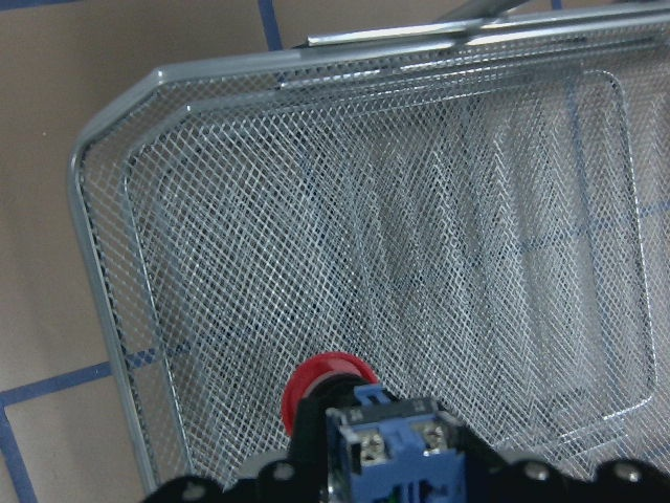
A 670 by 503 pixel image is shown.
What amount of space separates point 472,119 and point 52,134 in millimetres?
271

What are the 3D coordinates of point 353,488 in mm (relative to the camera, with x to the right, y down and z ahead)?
(4, 55, 114)

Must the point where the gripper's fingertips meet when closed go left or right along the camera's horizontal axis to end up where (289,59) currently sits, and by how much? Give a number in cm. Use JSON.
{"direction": "left", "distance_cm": 2.8}

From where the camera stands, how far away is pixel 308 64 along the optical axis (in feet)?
0.537

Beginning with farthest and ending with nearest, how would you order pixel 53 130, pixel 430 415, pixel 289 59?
pixel 53 130 → pixel 289 59 → pixel 430 415

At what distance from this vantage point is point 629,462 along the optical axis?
103 millimetres

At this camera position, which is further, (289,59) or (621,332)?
(621,332)

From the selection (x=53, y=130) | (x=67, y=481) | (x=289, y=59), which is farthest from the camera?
(x=67, y=481)

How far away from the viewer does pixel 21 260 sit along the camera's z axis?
0.307 meters

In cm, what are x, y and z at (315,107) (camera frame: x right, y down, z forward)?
(-1.4, -9.5, 32.2)

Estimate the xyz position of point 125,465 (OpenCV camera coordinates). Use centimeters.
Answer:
(-14.7, 14.8, 33.6)

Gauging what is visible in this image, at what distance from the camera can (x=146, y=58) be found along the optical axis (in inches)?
12.42

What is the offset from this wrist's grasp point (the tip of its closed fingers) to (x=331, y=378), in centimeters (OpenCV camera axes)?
(-1.4, -0.9, 2.6)

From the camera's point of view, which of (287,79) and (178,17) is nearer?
(287,79)

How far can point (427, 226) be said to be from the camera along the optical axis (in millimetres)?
327

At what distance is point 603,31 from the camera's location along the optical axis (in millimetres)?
193

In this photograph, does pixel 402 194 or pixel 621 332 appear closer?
pixel 402 194

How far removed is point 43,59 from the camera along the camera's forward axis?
0.984 ft

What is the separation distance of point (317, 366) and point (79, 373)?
205 millimetres

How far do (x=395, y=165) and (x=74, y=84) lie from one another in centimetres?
21.0

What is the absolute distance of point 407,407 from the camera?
0.467 feet

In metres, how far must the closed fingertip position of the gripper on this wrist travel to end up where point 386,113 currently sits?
0.225

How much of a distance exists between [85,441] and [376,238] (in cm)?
23.9

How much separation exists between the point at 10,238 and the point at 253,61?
23.3 centimetres

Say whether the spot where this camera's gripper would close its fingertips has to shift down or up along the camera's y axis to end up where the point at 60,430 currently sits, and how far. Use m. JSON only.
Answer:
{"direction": "down", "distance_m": 0.061}

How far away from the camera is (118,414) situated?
1.088ft

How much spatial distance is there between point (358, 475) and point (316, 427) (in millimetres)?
27
